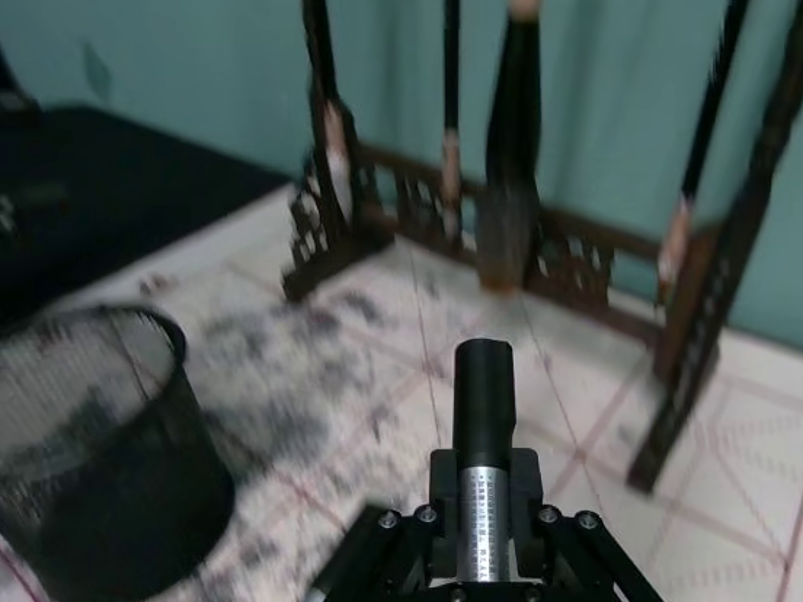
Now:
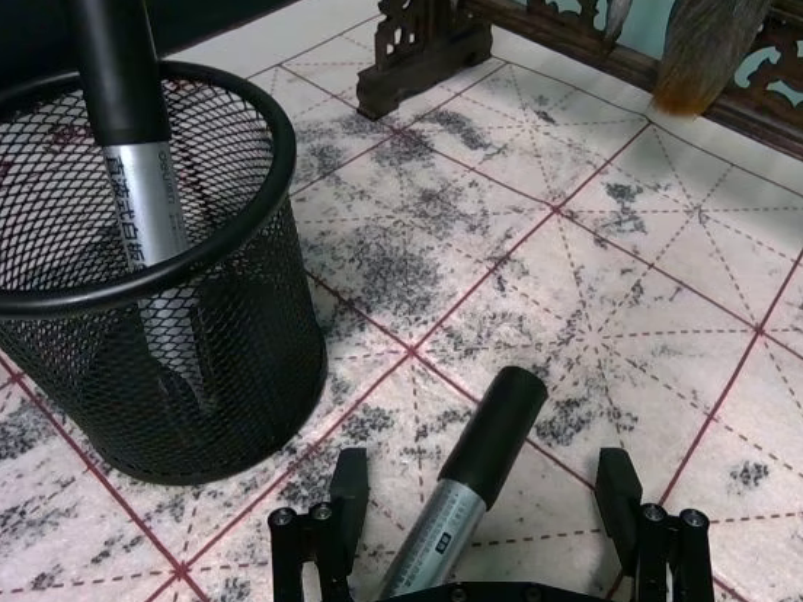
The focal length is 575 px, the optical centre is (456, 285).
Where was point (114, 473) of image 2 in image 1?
out of view
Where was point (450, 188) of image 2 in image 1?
[348, 357]
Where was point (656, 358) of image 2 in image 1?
hidden
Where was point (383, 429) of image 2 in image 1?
[271, 555]
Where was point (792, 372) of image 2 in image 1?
[600, 487]
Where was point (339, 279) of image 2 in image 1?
[253, 438]
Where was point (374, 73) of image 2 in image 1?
[293, 271]
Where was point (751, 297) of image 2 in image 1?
[576, 427]
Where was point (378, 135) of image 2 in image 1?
[298, 318]
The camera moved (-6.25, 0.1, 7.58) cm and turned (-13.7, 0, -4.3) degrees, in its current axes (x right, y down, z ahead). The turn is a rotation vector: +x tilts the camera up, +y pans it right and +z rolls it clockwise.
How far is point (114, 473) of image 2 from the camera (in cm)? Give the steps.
In image 1: out of view, so can't triangulate
Depth ≈ 17.9 cm
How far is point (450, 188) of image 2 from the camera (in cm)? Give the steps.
In image 1: (348, 357)
Lens distortion: small
With the camera's turn undone = (348, 357) rotated by (13.7, 0, 4.3) degrees = (348, 211)
Shift in x = 348 - 450 = -102 px
Pixels from centre = 348 - 456 = -108 px
Depth = (focal length · move right - pixels from centre · move ahead) / shift = (575 · (-6.25) - (-108) · 7.58) / (-102) = (-3593.75 - (-818.64)) / (-102) = -2775.11 / (-102) = 27.2 cm
